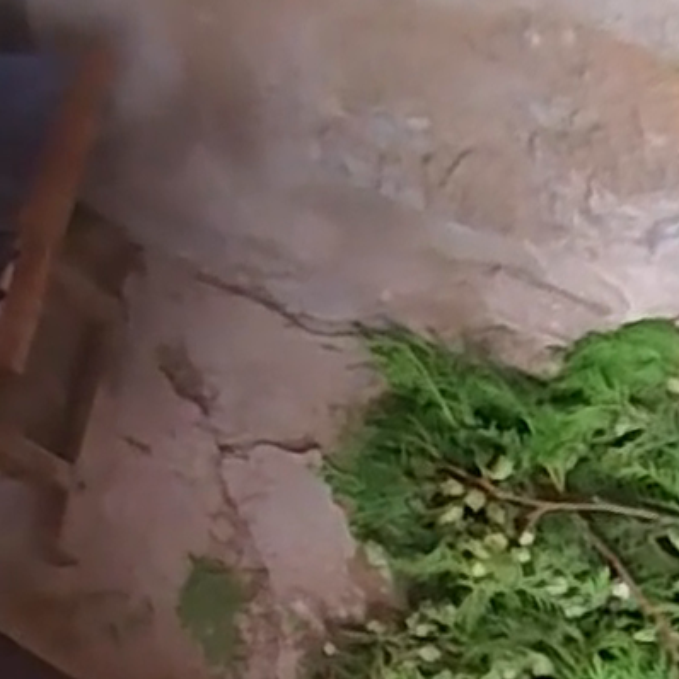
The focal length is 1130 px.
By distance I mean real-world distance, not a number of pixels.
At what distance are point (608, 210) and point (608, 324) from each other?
12.5 cm

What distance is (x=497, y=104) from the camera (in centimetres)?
78.9

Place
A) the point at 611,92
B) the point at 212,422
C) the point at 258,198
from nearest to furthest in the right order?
the point at 611,92
the point at 212,422
the point at 258,198

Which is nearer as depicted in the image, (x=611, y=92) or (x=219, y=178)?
(x=611, y=92)

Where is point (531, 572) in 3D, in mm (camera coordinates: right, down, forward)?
(126, 155, 763)

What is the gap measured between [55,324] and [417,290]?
28.8 cm

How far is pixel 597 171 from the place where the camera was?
2.516ft

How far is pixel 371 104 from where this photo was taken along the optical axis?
32.26 inches

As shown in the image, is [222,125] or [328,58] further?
[222,125]

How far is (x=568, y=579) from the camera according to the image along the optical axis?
0.762 m

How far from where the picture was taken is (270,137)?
0.899 metres

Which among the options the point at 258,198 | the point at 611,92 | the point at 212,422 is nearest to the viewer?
the point at 611,92

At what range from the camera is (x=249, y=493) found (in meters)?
0.823

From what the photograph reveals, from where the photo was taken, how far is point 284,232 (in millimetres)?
947

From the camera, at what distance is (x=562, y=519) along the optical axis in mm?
786

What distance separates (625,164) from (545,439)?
20.2cm

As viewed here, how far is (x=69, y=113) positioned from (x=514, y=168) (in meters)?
0.309

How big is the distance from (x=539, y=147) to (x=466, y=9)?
0.104 meters

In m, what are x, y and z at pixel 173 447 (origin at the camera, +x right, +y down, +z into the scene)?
(-0.126, 0.082, 0.847)

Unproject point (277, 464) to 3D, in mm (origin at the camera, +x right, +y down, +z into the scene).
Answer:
(-46, 93, 836)

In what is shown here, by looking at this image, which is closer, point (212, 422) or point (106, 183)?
point (212, 422)

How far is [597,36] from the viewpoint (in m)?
0.757

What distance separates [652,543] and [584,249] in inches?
8.00
